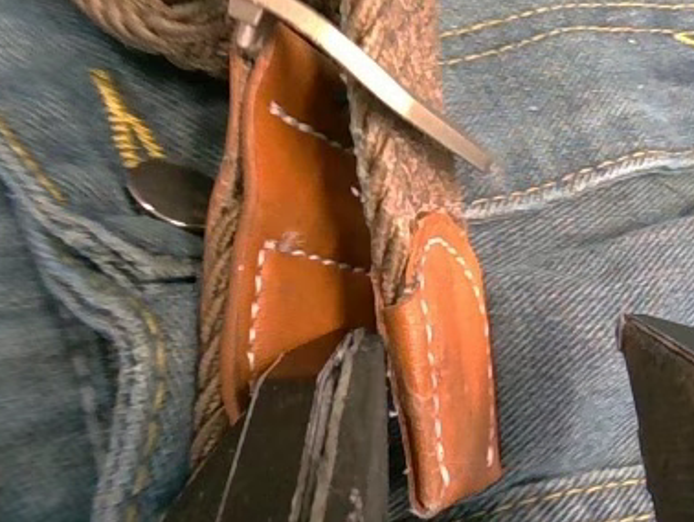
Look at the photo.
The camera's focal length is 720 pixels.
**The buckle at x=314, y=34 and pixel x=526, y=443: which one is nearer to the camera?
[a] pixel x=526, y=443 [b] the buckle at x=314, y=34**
[b]

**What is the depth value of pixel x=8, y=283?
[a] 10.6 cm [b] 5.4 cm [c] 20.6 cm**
[a]

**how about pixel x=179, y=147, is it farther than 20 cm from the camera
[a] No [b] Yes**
[a]

